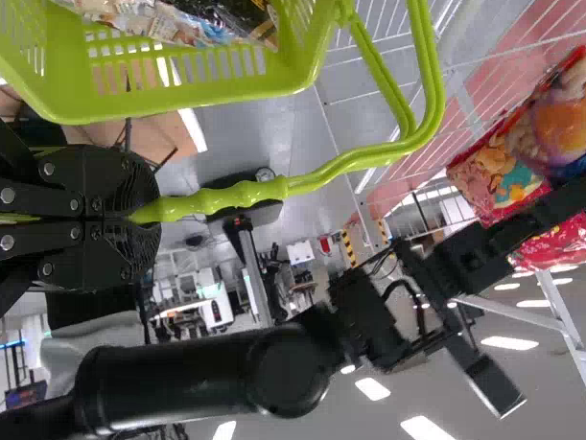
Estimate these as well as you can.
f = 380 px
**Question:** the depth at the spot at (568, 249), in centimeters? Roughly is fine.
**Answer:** Depth: 51cm.

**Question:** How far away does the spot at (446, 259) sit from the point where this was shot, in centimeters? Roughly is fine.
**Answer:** Its depth is about 34cm.

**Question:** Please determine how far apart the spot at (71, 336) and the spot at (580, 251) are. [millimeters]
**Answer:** Close to 1709mm.

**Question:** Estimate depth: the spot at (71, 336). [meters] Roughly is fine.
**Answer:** 1.53m, roughly.

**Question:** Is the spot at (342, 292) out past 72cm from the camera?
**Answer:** no

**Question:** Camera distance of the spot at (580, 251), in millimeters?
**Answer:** Roughly 501mm from the viewpoint.

